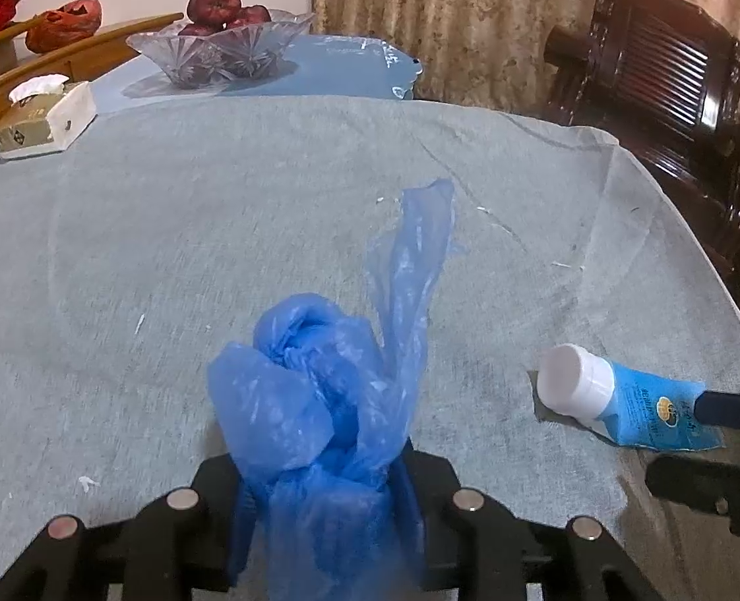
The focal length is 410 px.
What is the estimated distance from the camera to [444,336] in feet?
0.61

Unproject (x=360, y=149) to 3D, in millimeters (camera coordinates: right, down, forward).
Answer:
(-6, -120, 307)

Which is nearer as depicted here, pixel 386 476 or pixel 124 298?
pixel 386 476

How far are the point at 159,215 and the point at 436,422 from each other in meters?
0.21

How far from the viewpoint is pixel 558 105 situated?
1048mm

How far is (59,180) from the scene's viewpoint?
0.905 feet

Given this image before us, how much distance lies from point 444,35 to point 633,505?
2.22 meters

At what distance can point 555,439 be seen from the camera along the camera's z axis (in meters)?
0.15

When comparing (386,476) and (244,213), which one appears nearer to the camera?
(386,476)

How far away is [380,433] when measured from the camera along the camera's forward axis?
8.9cm

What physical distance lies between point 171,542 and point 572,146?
0.43m

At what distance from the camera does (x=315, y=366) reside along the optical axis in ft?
0.31

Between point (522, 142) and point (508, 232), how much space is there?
0.15 metres

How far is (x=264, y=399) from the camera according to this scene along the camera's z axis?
0.09 metres

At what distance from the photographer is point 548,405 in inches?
6.14

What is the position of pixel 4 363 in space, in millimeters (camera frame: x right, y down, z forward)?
(-188, 30, 145)

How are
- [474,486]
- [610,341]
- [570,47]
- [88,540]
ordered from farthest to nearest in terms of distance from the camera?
[570,47] → [610,341] → [474,486] → [88,540]

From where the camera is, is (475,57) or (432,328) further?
(475,57)

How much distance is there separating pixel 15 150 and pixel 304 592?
52.3cm

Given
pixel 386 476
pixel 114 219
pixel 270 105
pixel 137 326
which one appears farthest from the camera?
pixel 270 105

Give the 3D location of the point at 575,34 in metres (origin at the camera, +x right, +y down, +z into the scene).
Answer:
(0.628, -0.787, 0.893)

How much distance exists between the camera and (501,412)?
0.16 m

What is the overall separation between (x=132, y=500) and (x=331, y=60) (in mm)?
676
